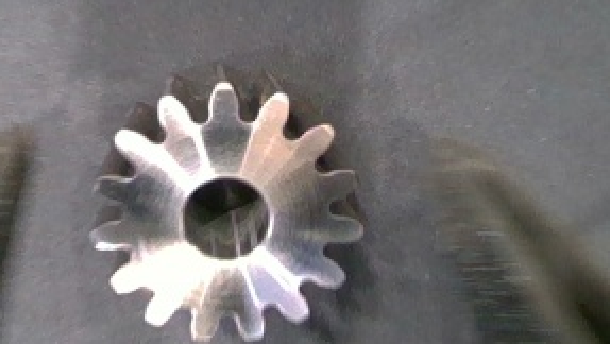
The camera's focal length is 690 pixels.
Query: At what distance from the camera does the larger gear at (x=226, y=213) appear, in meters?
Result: 0.13 meters
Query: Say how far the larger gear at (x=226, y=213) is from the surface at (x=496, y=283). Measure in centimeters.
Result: 5 centimeters
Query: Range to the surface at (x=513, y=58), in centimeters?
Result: 16 centimeters
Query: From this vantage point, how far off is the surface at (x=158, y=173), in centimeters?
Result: 12 centimeters
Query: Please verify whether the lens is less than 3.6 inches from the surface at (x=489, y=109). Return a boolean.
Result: False
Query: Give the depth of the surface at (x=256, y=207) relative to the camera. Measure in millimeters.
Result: 128 millimeters
